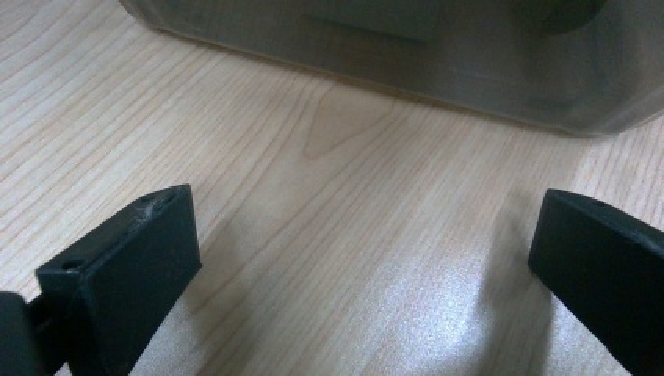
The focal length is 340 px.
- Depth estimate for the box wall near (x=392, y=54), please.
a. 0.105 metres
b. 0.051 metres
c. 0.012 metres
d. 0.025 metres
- a
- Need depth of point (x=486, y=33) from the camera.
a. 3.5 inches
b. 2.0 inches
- a
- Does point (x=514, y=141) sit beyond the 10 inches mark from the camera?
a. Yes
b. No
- b
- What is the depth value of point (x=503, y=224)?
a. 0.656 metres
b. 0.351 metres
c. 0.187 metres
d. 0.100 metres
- d
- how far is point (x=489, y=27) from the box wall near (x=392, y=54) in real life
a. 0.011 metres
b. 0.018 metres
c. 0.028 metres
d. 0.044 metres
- c
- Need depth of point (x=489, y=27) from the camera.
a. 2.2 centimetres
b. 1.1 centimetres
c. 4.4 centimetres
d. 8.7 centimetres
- d
